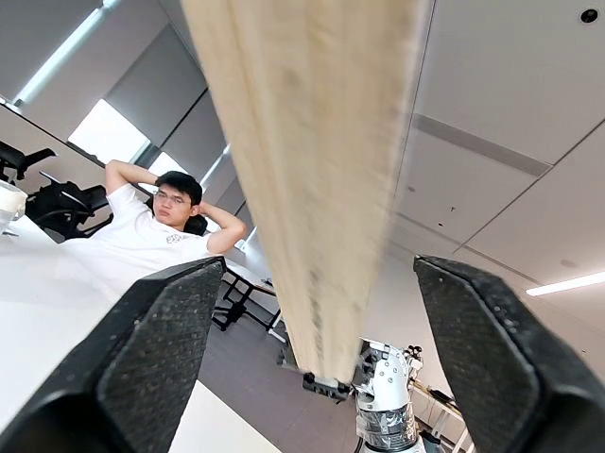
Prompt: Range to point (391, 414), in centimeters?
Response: 31.2 centimeters

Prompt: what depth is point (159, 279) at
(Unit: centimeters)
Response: 7.2 centimeters

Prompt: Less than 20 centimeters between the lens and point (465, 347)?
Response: yes

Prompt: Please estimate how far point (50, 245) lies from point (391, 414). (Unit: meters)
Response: 1.037 meters

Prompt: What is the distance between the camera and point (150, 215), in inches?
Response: 44.4 inches

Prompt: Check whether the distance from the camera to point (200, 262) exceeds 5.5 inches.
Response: no

